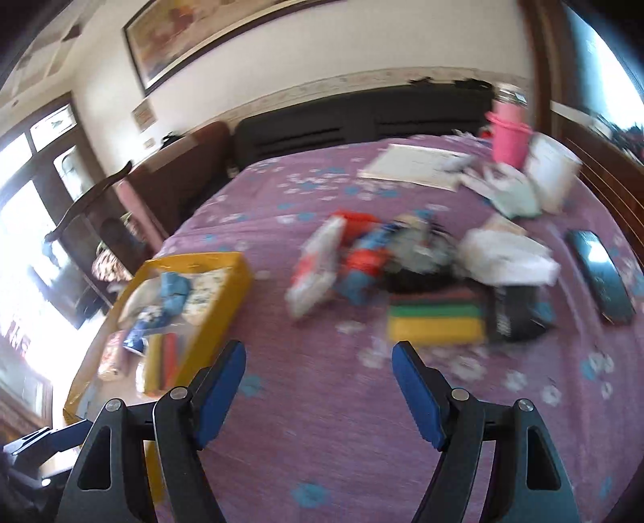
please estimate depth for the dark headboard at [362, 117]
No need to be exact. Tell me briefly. Its depth is about 122 centimeters.
